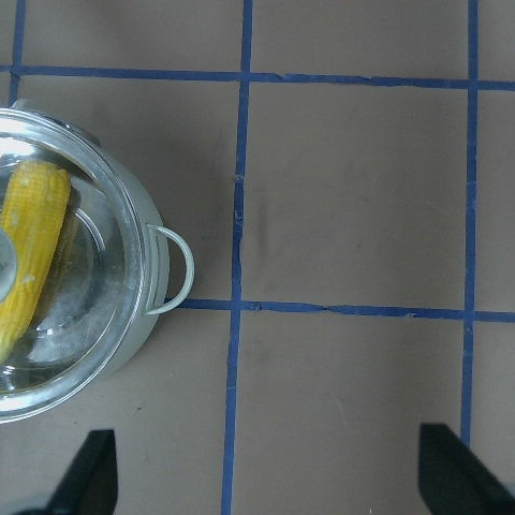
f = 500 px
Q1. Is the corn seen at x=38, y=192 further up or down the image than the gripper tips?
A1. up

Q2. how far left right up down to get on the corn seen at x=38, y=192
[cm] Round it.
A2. left: 17 centimeters; up: 9 centimeters

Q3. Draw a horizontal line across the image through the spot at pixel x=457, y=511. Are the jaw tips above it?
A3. yes

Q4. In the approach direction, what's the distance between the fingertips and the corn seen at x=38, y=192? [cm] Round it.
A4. 27 centimeters

